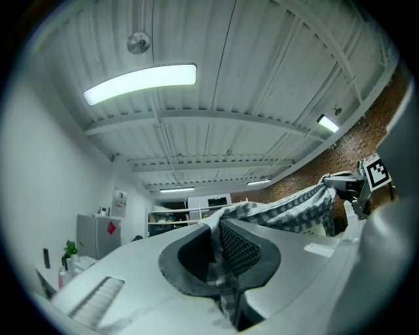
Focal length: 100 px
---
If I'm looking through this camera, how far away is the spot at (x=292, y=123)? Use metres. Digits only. 1.59
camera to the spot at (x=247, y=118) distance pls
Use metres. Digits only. 1.34
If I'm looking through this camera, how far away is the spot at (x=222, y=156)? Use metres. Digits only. 2.44
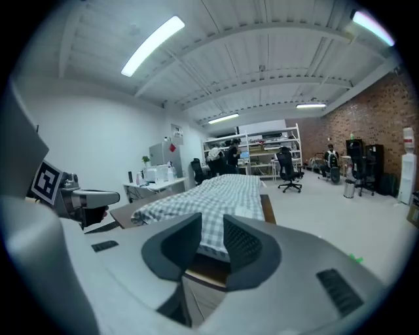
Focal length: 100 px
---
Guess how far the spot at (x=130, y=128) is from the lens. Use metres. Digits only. 1.62
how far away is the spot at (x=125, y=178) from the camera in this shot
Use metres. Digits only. 1.52
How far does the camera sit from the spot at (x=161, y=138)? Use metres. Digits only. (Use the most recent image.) 2.37
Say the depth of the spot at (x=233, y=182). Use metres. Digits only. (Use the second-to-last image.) 4.06
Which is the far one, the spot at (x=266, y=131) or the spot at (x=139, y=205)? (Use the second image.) spot at (x=266, y=131)
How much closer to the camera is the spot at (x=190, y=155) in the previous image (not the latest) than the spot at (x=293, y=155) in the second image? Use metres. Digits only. 0.82
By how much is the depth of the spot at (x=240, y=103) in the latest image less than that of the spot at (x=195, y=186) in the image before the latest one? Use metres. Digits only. 0.77
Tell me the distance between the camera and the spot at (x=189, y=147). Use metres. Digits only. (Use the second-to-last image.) 1.98
